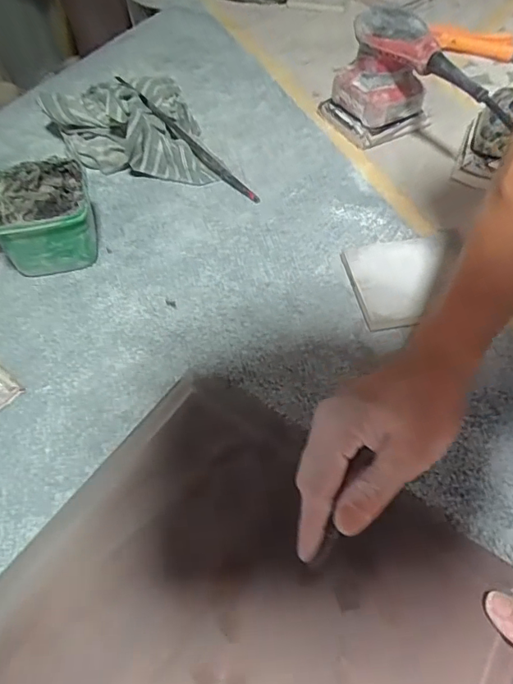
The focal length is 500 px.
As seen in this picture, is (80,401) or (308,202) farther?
(308,202)

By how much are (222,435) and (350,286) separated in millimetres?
207

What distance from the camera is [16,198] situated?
519 millimetres

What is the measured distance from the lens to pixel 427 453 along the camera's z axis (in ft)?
0.992

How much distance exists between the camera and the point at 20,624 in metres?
0.315

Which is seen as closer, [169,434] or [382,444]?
[382,444]

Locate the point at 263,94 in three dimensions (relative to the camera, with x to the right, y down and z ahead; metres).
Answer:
(0.010, -0.354, 0.727)

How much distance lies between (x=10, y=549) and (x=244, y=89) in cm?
65.5

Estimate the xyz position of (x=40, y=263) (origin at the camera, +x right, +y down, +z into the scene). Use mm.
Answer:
(-218, -79, 505)

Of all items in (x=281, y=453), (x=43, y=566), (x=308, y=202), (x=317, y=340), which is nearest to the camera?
(x=43, y=566)

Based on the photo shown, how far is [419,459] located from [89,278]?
0.371 metres

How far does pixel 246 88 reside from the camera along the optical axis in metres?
0.731

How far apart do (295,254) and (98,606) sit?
37.1cm

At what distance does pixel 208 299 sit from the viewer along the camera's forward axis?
49.7cm

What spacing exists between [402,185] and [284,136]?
174 millimetres

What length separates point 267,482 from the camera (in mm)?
374

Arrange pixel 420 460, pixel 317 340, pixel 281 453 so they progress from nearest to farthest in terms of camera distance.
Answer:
pixel 420 460 < pixel 281 453 < pixel 317 340

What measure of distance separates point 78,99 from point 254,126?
22.3cm

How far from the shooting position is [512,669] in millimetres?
307

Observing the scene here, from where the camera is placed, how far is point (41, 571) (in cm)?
33.5

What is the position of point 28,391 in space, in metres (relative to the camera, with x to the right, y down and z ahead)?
(-0.200, 0.043, 0.436)

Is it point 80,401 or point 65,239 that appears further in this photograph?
point 65,239

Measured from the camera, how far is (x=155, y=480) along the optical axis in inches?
14.49
